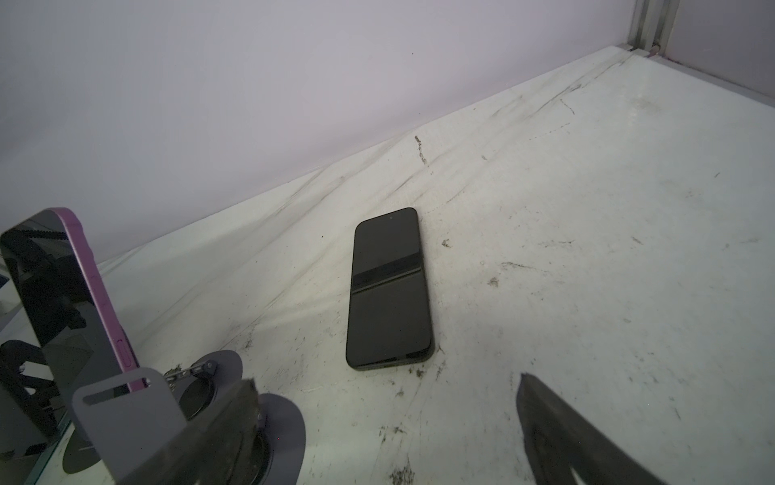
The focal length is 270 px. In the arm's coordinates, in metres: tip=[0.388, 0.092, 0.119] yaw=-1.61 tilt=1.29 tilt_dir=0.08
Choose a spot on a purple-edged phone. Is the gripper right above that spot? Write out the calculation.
Purple-edged phone: at (95, 332)
Spot straight below the gripper: (448, 448)
Error right in the picture ≈ -0.192 m
Error up in the picture ≈ 0.054 m
Picture right, in the arm's axes = (cos(yaw), sin(yaw)) = (cos(-1.61), sin(-1.61)) = (-0.039, -0.999)
Picture up, in the arm's axes = (-sin(yaw), cos(yaw)) = (0.999, -0.039)
Move = error right * picture right + error up * picture up = -0.192 * (-0.039, -0.999) + 0.054 * (0.999, -0.039) = (0.061, 0.190) m
New position = tip + move = (0.388, 0.092) + (0.061, 0.190) = (0.449, 0.282) m
Distance to move = sqrt(0.061^2 + 0.190^2) = 0.200 m
Lined up (within 0.02 m)? 0.200 >= 0.02, so no
